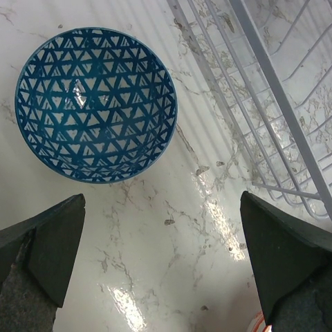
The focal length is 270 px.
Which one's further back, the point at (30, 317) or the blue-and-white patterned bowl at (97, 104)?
The blue-and-white patterned bowl at (97, 104)
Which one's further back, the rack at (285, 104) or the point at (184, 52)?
The point at (184, 52)
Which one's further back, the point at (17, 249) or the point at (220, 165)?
The point at (220, 165)
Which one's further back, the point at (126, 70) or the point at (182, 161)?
The point at (182, 161)
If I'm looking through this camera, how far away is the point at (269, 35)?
12.0 inches
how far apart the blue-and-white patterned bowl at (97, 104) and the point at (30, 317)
7.5 inches
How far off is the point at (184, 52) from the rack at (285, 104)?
5.7 inches
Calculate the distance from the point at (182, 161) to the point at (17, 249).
8.0 inches
